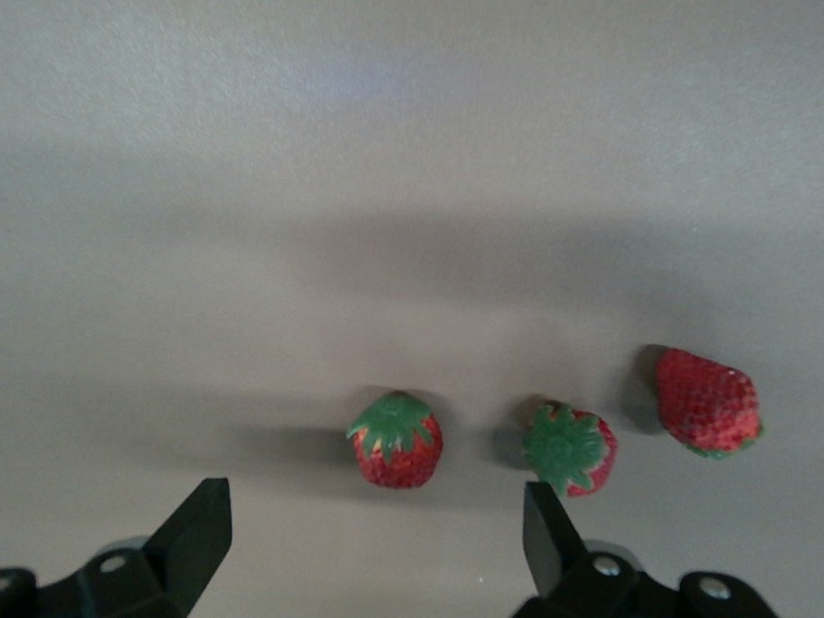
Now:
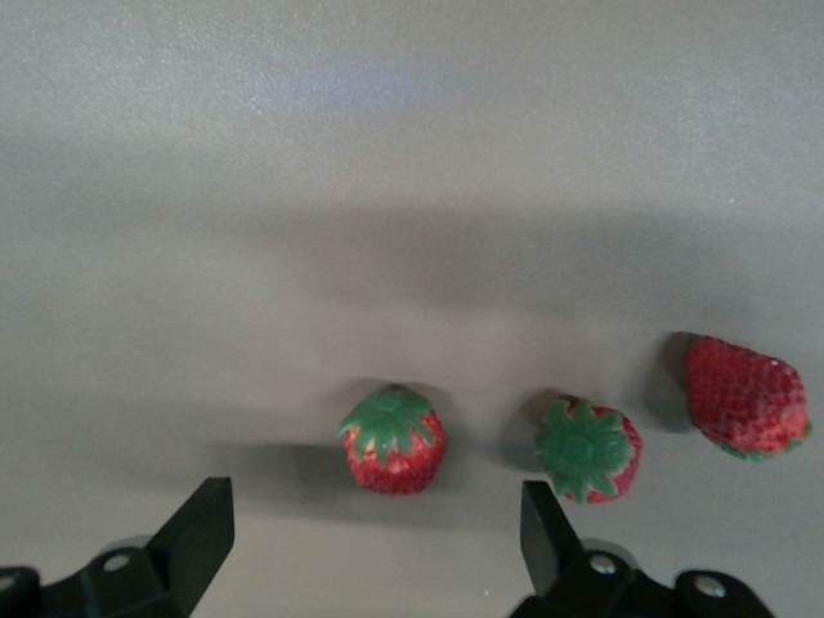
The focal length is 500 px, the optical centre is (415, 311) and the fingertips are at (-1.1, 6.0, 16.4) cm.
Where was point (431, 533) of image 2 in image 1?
[431, 523]
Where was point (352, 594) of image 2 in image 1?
[357, 574]
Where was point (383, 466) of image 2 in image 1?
[388, 463]
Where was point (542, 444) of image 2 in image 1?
[528, 444]
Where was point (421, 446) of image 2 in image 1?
[421, 446]
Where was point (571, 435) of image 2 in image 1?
[553, 436]
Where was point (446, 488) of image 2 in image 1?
[443, 482]
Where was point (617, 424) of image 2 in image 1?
[594, 426]
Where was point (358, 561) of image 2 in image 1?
[364, 546]
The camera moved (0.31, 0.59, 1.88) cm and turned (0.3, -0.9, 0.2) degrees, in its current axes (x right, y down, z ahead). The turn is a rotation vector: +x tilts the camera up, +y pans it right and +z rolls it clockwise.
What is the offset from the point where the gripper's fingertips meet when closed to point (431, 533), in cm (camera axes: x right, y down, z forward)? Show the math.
In image 1: (431, 523)
Lens distortion: small
With the camera's turn undone = (431, 523) rotated by (-0.3, 0.9, -0.2) degrees = (440, 526)
Disparity in x = 440 − 431 = 9 px, too small to triangulate
Estimated depth ≈ 17.9 cm
Right of the camera = (x − centre x) × depth ÷ focal length = (431 − 415) × 17.9 ÷ 500 = 0.6 cm
Down from the camera = (y − centre y) × depth ÷ focal length = (533 − 311) × 17.9 ÷ 500 = 7.9 cm
From the fingertips = (right, down, depth) − fingertips = (0.6, 7.9, 17.9) − (-1.1, 6.0, 16.4) = (1.7, 1.9, 1.5) cm
Is that point where the fingertips would close? no
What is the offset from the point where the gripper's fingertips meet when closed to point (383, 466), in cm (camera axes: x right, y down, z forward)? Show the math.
In image 1: (388, 463)
Lens distortion: small
With the camera's turn undone = (388, 463) rotated by (-0.3, 0.9, -0.2) degrees = (396, 466)
Disparity in x = 396 − 383 = 13 px
Pixels from centre = 396 − 415 = -19 px
Depth = (focal length × move right − pixels from centre × move ahead) ÷ disparity = (500 × 0.31 − (-19) × 1.88) ÷ 13 = (155 − (-35.72)) ÷ 13 = 190.72 ÷ 13 = 14.7 cm
Right of the camera = (x − centre x) × depth ÷ focal length = (383 − 415) × 14.7 ÷ 500 = -0.9 cm
Down from the camera = (y − centre y) × depth ÷ focal length = (466 − 311) × 14.7 ÷ 500 = 4.6 cm
From the fingertips = (right, down, depth) − fingertips = (-0.9, 4.6, 14.7) − (-1.1, 6.0, 16.4) = (0.2, -1.4, -1.7) cm
Is that point where the fingertips would close? maybe
